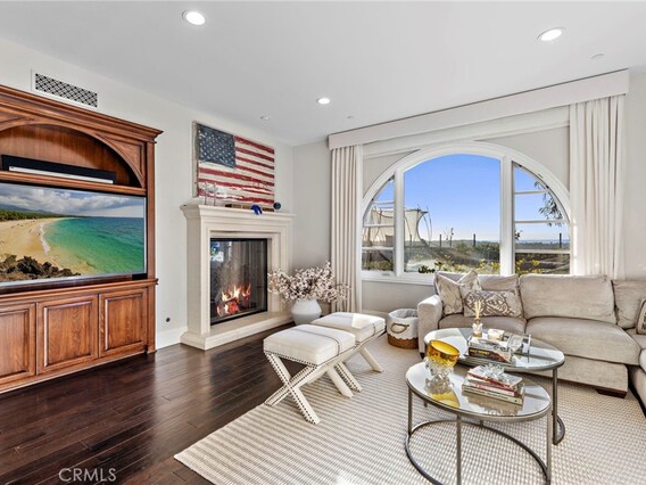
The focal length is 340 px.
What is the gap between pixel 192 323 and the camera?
4134 millimetres

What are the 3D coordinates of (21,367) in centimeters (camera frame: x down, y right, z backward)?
(103, -250, -274)

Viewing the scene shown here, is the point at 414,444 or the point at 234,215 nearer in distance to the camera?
the point at 414,444

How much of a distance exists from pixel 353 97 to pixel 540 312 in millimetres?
3054

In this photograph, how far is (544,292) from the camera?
3506 mm

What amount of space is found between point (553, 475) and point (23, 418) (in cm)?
338

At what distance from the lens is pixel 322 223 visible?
5.57 metres

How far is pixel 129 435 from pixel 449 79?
13.4 feet

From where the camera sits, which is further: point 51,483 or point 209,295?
point 209,295

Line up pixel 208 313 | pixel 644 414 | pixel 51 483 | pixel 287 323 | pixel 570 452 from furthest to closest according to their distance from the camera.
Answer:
pixel 287 323
pixel 208 313
pixel 644 414
pixel 570 452
pixel 51 483

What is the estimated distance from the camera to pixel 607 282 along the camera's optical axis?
337 cm

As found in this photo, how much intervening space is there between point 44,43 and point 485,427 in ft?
14.8

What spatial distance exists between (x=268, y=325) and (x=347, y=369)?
1.93m

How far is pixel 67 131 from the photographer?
3.23 metres

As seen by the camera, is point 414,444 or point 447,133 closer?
point 414,444

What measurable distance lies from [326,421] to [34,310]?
2605 millimetres

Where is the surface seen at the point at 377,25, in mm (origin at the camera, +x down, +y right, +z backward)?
(-1664, 411, -2606)

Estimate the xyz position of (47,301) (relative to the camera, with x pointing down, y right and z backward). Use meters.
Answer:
(0.51, -2.40, -2.88)

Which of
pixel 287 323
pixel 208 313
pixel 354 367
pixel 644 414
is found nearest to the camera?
pixel 644 414

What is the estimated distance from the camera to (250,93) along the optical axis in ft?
12.4

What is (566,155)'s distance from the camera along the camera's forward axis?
3.86 meters

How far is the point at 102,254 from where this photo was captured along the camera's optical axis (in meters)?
3.32

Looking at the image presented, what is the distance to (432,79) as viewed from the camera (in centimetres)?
349
